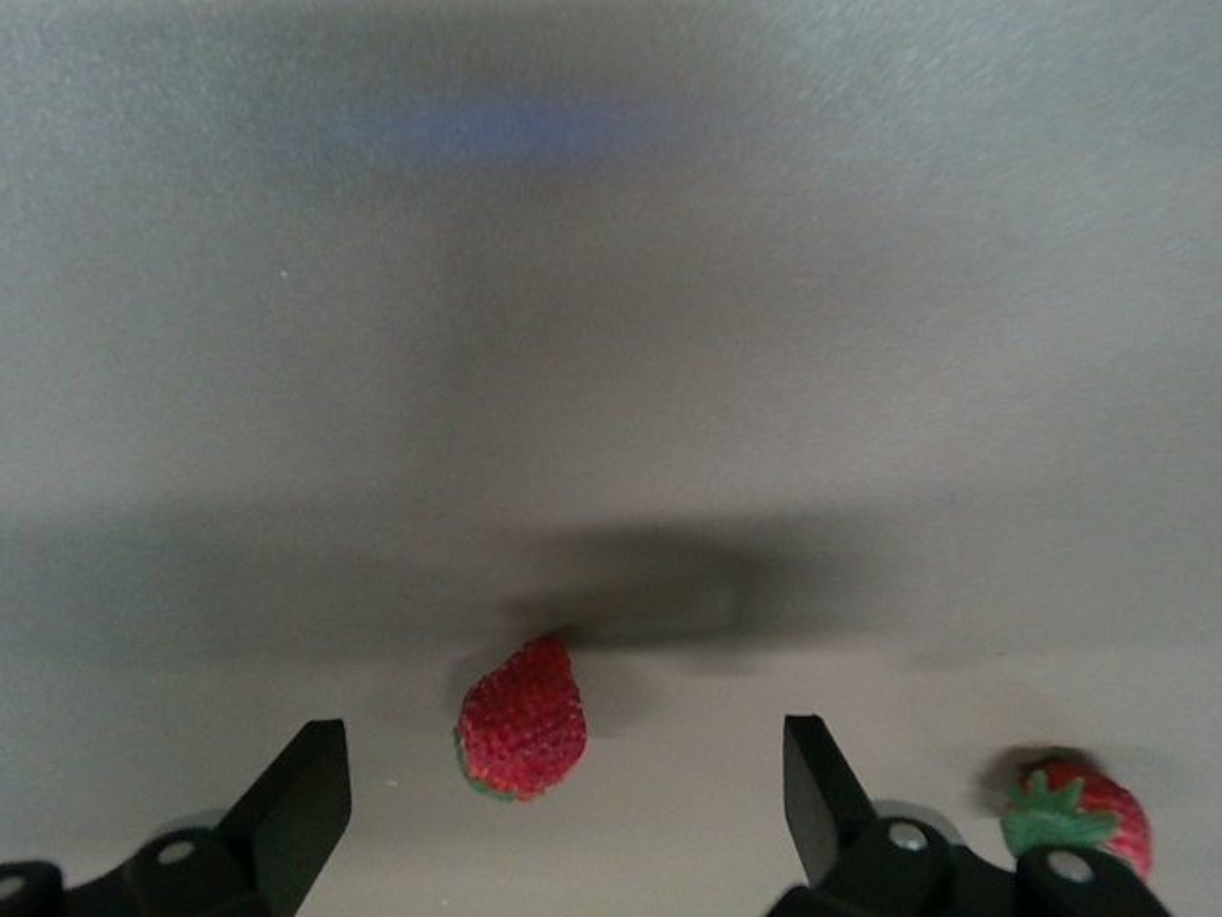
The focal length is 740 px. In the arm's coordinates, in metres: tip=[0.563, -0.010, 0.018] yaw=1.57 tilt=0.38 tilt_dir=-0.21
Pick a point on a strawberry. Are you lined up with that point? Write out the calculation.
Strawberry: at (520, 734)
Spot straight below the gripper: (573, 692)
Offset right in the image: about -0.011 m
Offset up in the image: about -0.006 m
Image right, in the arm's axes = (cos(yaw), sin(yaw)) = (cos(1.57), sin(1.57)) = (0.001, 1.000)
Image up, in the arm's axes = (-sin(yaw), cos(yaw)) = (-1.000, 0.001)
Move = offset right * image right + offset up * image up = -0.011 * (0.001, 1.000) + (-0.006) * (-1.000, 0.001) = (0.006, -0.011) m
New position = tip + move = (0.563, -0.010) + (0.006, -0.011) = (0.569, -0.021) m
Distance to move = sqrt(0.006^2 + (-0.011)^2) = 0.013 m
Lined up (within 0.02 m)? 0.013 < 0.02, so yes
